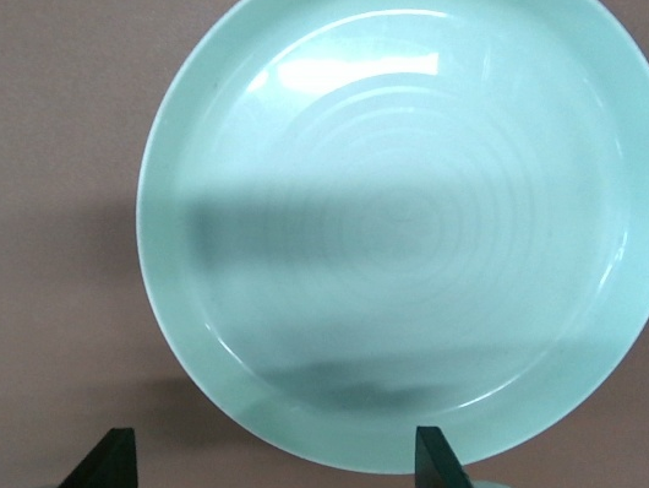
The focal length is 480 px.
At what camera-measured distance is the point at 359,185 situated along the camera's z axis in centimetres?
17.6

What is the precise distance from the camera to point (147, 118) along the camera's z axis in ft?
0.552

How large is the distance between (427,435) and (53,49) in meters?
0.177

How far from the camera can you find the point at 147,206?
0.549ft

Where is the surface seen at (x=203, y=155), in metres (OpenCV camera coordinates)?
(-0.043, -0.032, 0.170)

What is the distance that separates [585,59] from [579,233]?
62 mm

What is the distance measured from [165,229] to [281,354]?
67 millimetres

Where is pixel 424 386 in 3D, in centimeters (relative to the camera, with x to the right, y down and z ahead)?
(4.1, 5.9, 19.6)

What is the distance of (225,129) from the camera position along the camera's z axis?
0.169 meters

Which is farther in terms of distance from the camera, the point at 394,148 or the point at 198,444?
the point at 198,444

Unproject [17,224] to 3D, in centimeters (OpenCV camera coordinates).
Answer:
(-11.6, -0.7, 17.4)

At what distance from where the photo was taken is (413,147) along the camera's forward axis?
0.571 ft

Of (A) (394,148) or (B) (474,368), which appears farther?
(B) (474,368)

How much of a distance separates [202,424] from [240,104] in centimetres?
13.1

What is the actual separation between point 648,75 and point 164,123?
0.164 meters

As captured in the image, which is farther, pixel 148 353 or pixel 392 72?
pixel 148 353

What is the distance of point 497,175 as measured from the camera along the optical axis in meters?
0.178

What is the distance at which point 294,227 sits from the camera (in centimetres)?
17.9

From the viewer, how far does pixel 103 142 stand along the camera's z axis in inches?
6.66

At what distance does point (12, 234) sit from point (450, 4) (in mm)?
178

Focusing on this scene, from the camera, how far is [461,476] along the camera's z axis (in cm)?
11.8
